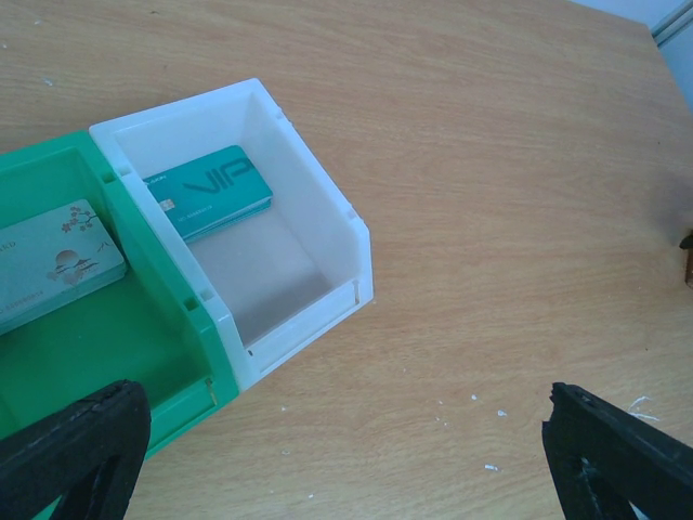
Suppose a check flags an error unless the teal card near (x=214, y=190) sits left of the gripper from the camera's view. Would the check pass?

yes

A gripper heading camera-left to come level with the teal card near (x=214, y=190) halts here. Which error is this, overshot or stopped short?

stopped short

